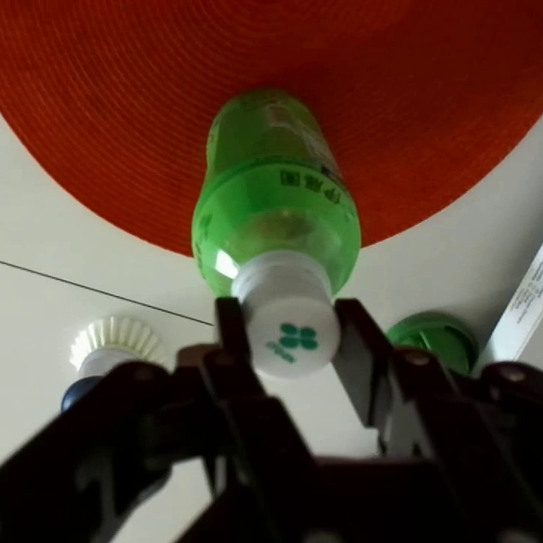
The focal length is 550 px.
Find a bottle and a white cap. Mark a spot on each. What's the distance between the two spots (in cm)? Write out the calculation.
Bottle: pixel (276, 236), depth ≈ 19.3 cm
White cap: pixel (279, 285), depth ≈ 16.7 cm
Offset across the image ≈ 1.7 cm
Depth offset = 19.3 − 16.7 = 2.6 cm
Distance = √(offset across the image² + depth offset²) = √(1.7² + 2.6²) = 3.1 cm
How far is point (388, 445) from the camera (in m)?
0.126
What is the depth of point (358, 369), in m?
0.146
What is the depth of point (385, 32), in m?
0.317
